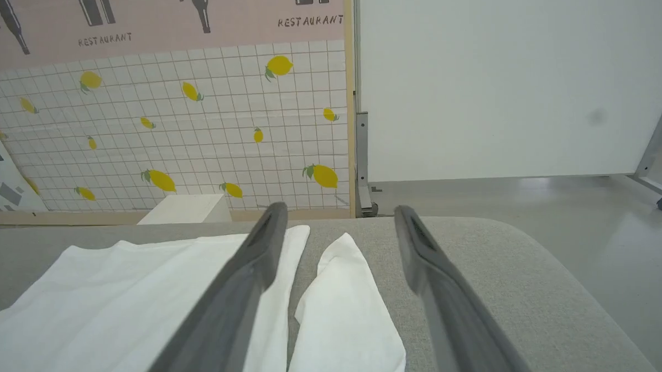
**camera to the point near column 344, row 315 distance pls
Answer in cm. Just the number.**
28.5

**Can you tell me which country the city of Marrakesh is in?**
Marrakesh is in Morocco.

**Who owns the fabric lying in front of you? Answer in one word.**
Unknown

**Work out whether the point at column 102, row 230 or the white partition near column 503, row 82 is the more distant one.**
white partition near column 503, row 82

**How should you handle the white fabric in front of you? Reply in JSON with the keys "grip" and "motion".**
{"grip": "pinch a raised fold gently", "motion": "lift slowly so it does not snag or bunch up"}

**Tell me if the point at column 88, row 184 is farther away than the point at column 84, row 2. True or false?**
true

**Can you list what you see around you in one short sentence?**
I see white cloth on a grey surface, my two dark gripper fingers, a lemon-patterned panel, a white box-like object and a plain white panel.

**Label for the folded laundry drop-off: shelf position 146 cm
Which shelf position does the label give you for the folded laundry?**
The label gives a shelf position of 146 cm.

